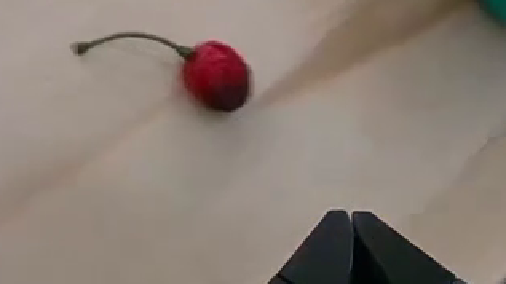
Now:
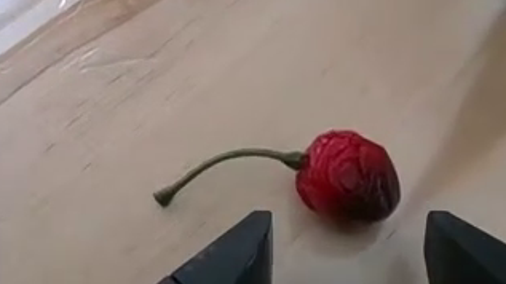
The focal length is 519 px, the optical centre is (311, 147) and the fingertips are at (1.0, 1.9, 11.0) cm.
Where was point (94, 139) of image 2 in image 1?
out of view
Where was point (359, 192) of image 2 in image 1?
[220, 91]
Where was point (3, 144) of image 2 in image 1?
out of view
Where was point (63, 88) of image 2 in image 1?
out of view
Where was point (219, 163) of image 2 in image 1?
[129, 37]
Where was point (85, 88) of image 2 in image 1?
out of view
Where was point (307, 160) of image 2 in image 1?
[194, 56]
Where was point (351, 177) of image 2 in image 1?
[219, 81]
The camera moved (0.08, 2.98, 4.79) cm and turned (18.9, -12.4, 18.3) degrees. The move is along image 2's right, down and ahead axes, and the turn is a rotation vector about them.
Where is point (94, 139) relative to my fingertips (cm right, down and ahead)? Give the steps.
Same point in image 1: out of view, so can't triangulate
Depth by eye ~ 12.5 cm
Right of the camera = (x - centre x) * depth / focal length = (94 - 311) * 12.5 / 519 = -5.2 cm
Down from the camera = (y - centre y) * depth / focal length = (139 - 147) * 12.5 / 519 = -0.2 cm
Offset = (right, down, depth) - fingertips = (-5.2, -0.2, 12.5) - (1.0, 1.9, 11.0) = (-6.2, -2.1, 1.5) cm
Would the fingertips close on that exact spot? no
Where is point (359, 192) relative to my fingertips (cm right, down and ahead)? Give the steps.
Same point in image 1: (220, 91)
Lens distortion: small
Without the rotation = (220, 91) rotated by (-18.9, 12.4, -18.3) degrees = (346, 276)
Shift in y = 276 - 192 = 84 px
Pixels from centre = 276 - 147 = 129 px
Depth = (focal length * move down - pixels from centre * move ahead) / shift = (519 * 2.98 - 129 * 4.79) / 84 = (1546.62 - 617.91) / 84 = 928.71 / 84 = 11.1 cm
Right of the camera = (x - centre x) * depth / focal length = (359 - 311) * 11.1 / 519 = 1.0 cm
Down from the camera = (y - centre y) * depth / focal length = (192 - 147) * 11.1 / 519 = 1.0 cm
Offset = (right, down, depth) - fingertips = (1.0, 1.0, 11.1) - (1.0, 1.9, 11.0) = (0.0, -0.9, 0.1) cm
Would the fingertips close on that exact spot? yes
